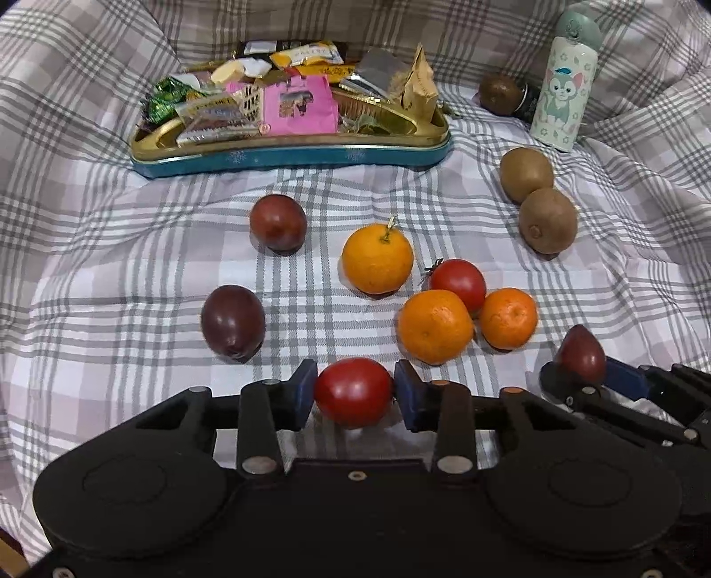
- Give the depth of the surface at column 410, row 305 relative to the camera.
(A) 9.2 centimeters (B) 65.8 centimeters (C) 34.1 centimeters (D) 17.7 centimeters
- (D) 17.7 centimeters
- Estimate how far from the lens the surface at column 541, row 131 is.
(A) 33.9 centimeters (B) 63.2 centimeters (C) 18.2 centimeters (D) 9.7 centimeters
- (A) 33.9 centimeters
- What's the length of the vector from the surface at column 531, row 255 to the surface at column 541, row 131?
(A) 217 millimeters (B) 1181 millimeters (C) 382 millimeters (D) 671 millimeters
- (A) 217 millimeters
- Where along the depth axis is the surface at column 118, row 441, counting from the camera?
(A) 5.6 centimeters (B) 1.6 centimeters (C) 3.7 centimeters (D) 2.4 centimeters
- (A) 5.6 centimeters
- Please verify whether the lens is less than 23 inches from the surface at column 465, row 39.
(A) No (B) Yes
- (B) Yes
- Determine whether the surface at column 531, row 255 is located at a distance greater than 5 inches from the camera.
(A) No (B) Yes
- (B) Yes
